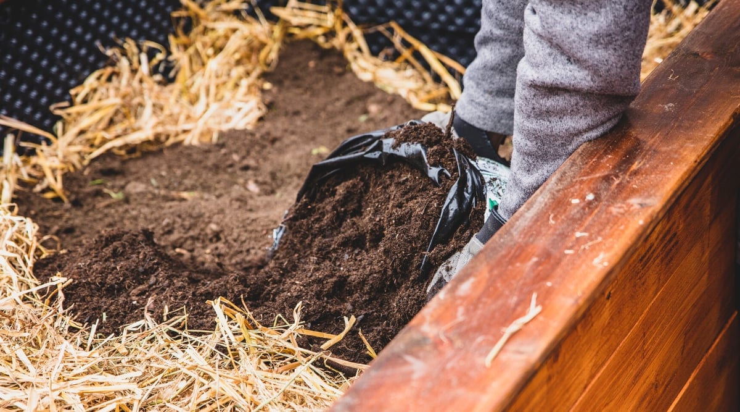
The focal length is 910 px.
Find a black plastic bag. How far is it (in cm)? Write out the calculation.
Pixel: (414, 159)
Edges: (314, 164), (484, 196)
Apparent span = sqrt((484 - 314)^2 + (196 - 164)^2) = 173 px
True span: about 25.0 cm
Depth = focal length * true span / apparent span = 910 * 25.0 / 173 = 131.5 cm
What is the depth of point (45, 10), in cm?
184.4
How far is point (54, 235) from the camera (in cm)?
162.3
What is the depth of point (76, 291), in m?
1.345
